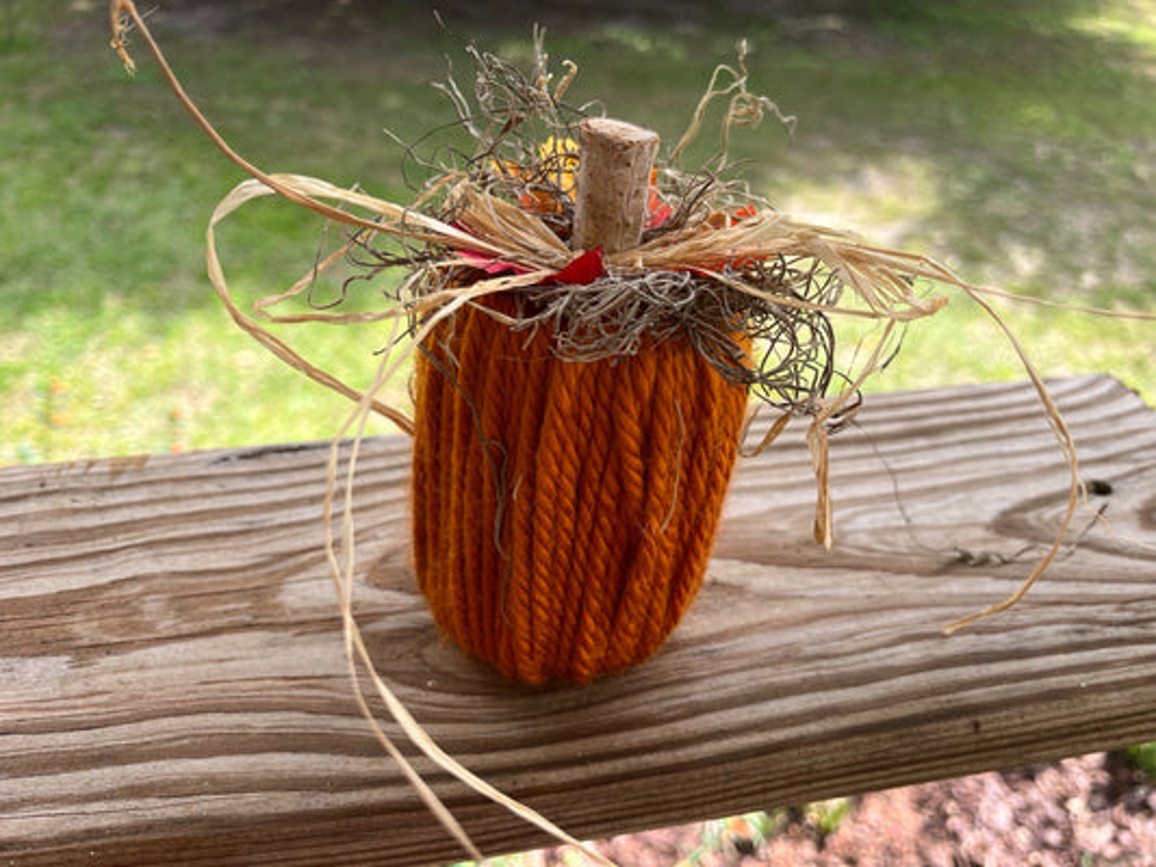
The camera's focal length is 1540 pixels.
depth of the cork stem The camera is 36.5cm from the cork stem.
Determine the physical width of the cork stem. roughly 1.7cm
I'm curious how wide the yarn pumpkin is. Approximately 7.8cm.
